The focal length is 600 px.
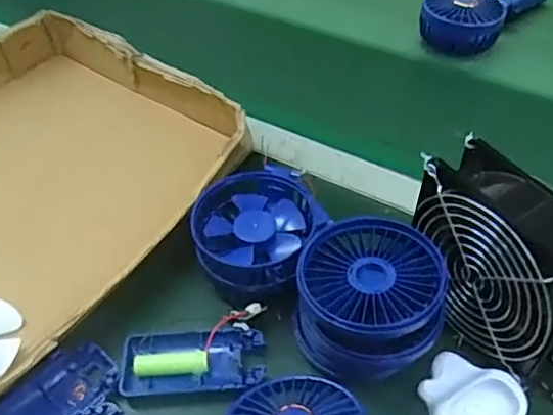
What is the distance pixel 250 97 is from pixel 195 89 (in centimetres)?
23.6

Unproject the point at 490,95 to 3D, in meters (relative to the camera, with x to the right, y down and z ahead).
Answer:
(0.221, -0.116, 0.620)

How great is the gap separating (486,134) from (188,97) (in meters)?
0.308

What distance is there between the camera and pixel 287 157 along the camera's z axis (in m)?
0.538

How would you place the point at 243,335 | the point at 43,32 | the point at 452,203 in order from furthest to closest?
the point at 43,32 > the point at 243,335 > the point at 452,203

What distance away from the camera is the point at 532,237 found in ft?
1.097

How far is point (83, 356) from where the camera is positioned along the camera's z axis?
1.326 ft

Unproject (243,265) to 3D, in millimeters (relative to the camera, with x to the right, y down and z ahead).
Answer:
(-22, 40, 411)

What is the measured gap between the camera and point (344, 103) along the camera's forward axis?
0.730m

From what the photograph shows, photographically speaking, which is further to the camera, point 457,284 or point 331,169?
point 331,169

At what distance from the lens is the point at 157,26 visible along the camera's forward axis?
31.00 inches

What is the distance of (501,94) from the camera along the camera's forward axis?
61.2cm

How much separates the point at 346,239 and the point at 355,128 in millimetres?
364

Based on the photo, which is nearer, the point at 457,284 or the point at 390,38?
the point at 457,284

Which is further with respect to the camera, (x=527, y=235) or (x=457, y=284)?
(x=457, y=284)

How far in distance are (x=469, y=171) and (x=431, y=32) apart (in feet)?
1.029

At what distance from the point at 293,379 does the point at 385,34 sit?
458 millimetres

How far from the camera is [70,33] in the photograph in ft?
2.079

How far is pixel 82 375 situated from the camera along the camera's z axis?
410 mm

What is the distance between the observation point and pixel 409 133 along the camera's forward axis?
68.6 centimetres

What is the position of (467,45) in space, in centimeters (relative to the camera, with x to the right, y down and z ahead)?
(20.3, -17.2, 63.5)

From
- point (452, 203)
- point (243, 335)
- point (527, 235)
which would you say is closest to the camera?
point (527, 235)

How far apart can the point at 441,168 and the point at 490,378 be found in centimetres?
13.8
